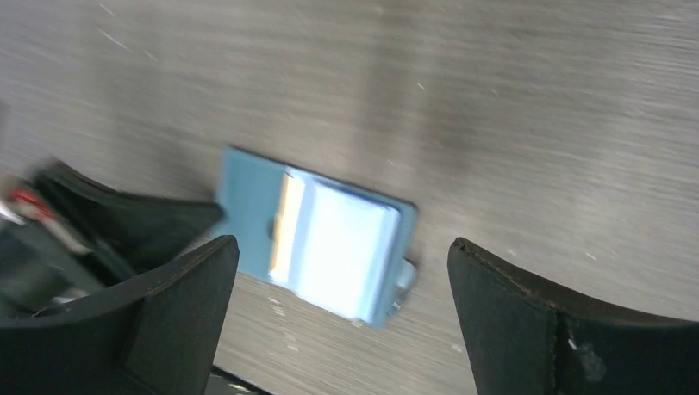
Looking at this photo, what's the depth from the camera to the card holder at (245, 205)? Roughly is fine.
~30 cm
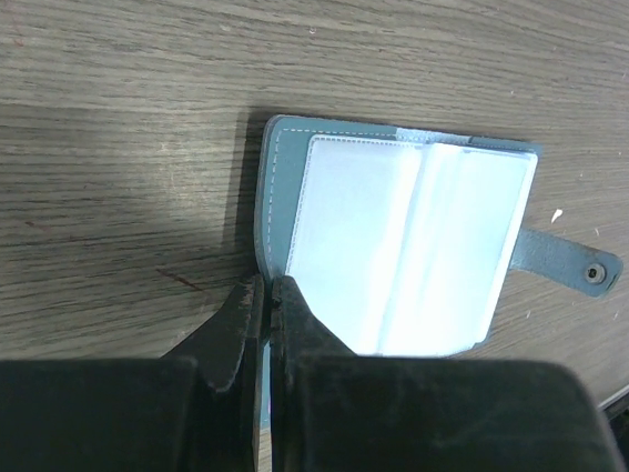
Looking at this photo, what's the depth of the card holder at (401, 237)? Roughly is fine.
~19 cm
